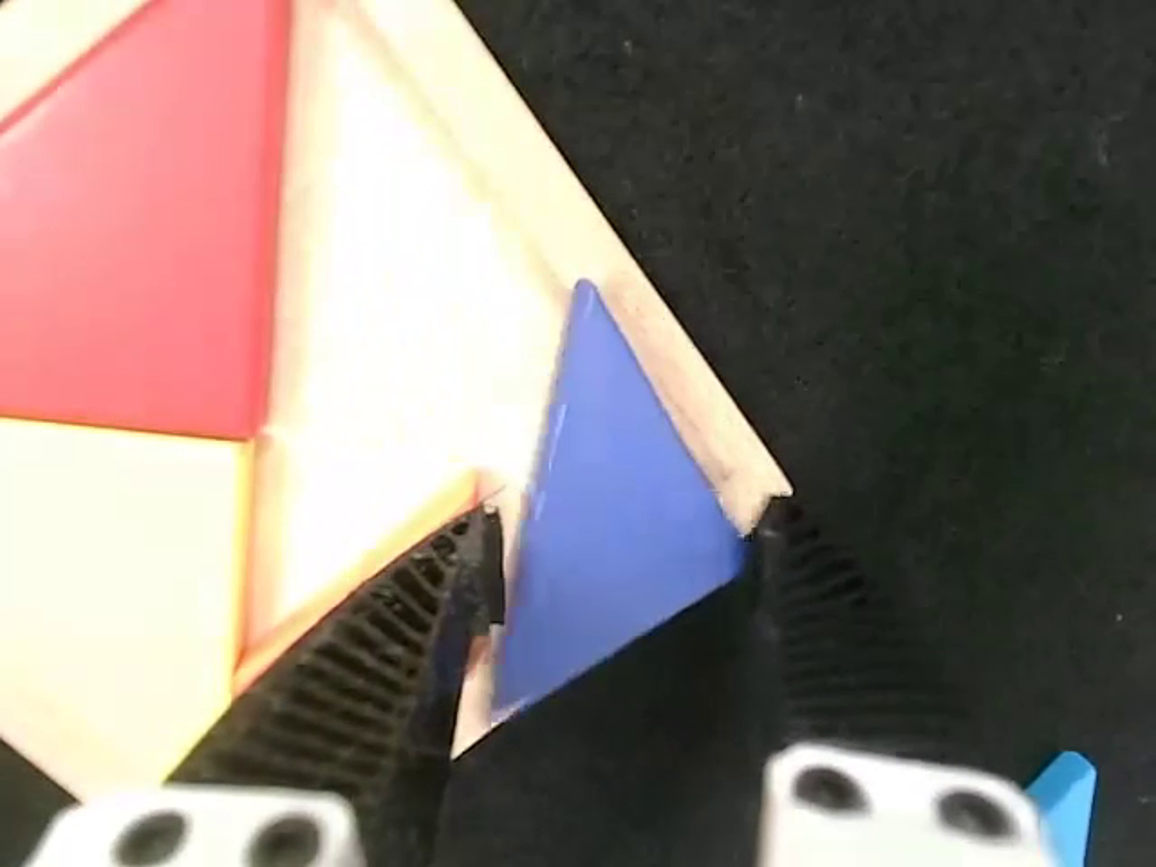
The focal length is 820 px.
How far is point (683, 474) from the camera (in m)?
0.12
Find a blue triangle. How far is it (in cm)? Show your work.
Pixel: (627, 540)
Edges: (530, 493), (742, 540)
Apparent size = sqrt((742 - 530)^2 + (540 - 493)^2) = 217 px
Real size: about 3.4 cm
Distance from the camera = focal length * real size / apparent size = 820 * 3.4 / 217 = 12.8 cm
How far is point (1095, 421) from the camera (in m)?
0.16
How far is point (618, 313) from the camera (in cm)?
13.1
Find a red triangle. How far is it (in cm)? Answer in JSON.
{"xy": [141, 161], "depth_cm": 11.2}
